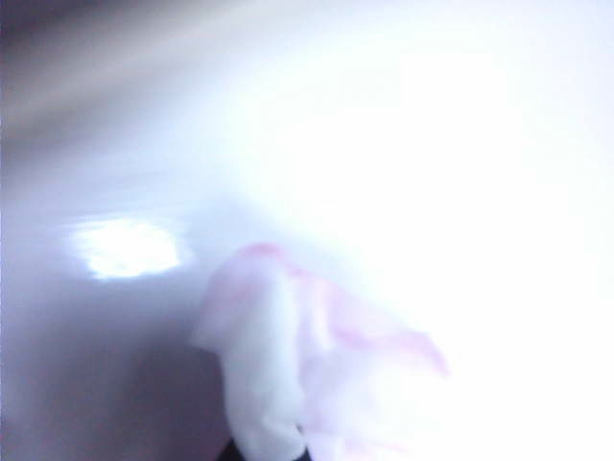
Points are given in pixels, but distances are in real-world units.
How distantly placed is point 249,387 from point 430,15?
12.3cm

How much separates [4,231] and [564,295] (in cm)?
16.6

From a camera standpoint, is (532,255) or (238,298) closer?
(238,298)

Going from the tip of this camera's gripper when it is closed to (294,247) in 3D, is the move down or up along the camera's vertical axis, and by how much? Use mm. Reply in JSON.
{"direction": "up", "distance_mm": 34}

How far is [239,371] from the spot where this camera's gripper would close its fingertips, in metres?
0.015

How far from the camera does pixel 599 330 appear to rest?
15.5 centimetres

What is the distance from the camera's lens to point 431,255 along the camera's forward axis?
0.134m

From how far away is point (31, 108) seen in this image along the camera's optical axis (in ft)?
0.326

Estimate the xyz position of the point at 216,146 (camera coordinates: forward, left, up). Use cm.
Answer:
(11.4, 2.6, 2.2)

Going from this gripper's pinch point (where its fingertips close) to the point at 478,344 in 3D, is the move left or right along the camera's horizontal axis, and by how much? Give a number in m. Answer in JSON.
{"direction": "right", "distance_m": 0.060}

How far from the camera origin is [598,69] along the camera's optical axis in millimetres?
162

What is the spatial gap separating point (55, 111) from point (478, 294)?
0.127 metres

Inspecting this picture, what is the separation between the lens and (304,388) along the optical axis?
0.110m

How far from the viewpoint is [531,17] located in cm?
15.2

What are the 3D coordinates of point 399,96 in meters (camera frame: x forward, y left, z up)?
(0.134, -0.026, 0.041)

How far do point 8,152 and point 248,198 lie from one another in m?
0.055

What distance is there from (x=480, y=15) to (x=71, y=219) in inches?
5.43

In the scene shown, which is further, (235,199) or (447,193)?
(447,193)

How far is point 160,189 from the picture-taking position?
0.109 m

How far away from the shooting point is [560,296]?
150 millimetres

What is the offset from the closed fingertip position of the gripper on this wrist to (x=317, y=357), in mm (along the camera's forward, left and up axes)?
(17, -10, 5)

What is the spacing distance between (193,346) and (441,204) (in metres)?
0.084

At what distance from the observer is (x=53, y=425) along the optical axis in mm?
95

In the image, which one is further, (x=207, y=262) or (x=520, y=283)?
(x=520, y=283)

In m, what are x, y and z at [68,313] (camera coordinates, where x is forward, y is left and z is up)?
(0.100, 0.056, -0.019)
